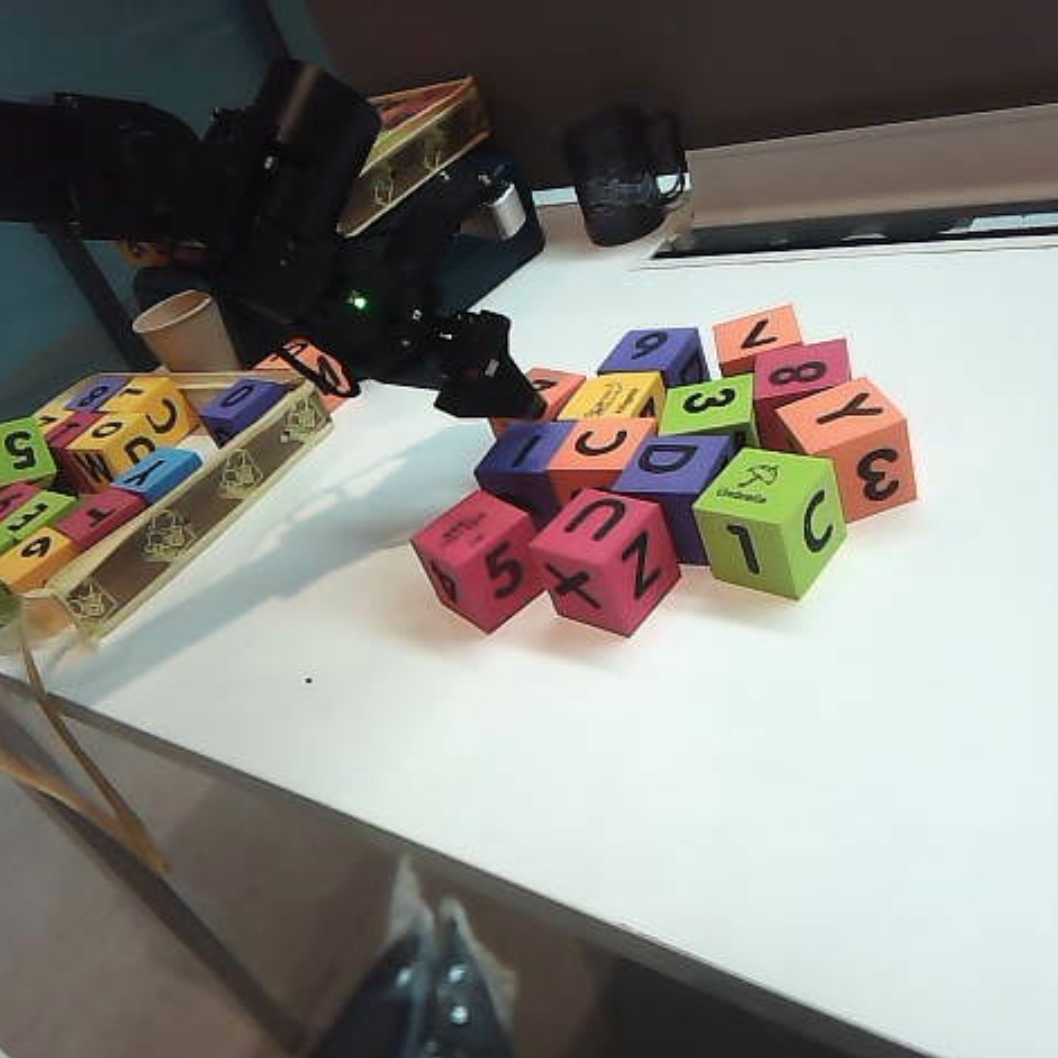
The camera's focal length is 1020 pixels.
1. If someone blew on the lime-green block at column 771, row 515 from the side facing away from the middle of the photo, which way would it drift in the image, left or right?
left
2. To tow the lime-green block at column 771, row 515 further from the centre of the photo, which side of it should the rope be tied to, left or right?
right
